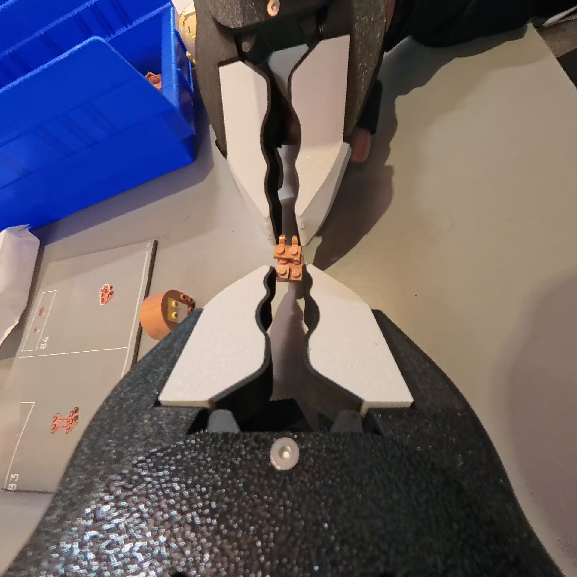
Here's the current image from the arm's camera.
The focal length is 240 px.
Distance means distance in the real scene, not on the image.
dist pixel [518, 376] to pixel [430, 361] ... 8.4 centimetres.
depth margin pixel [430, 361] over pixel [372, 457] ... 2.5 centimetres.
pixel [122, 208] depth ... 24.8 centimetres.
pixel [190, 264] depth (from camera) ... 19.8 centimetres.
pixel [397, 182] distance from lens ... 17.4 centimetres.
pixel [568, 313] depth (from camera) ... 12.1 centimetres.
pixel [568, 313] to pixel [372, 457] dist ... 14.4 centimetres.
